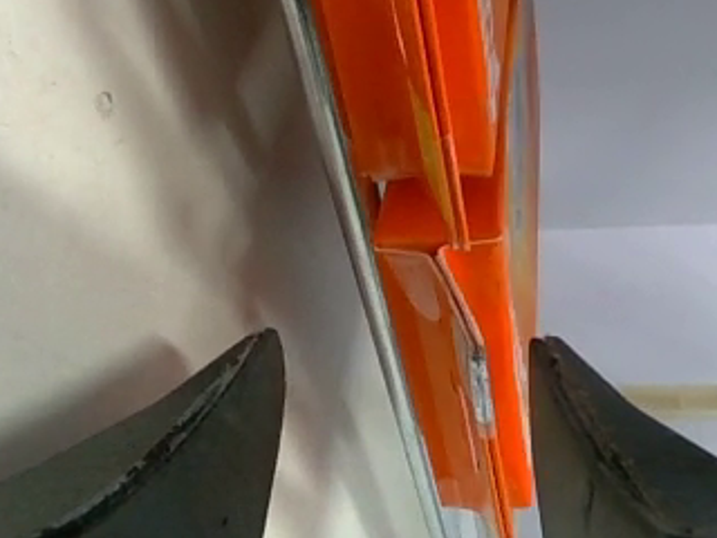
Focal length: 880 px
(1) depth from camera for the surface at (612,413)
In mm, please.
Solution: The distance from the camera to the surface at (612,413) is 103 millimeters.
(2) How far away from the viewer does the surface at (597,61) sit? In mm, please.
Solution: The camera sees the surface at (597,61) at a depth of 498 millimeters.
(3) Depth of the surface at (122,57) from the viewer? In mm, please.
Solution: The surface at (122,57) lies at roughly 143 millimeters from the camera.
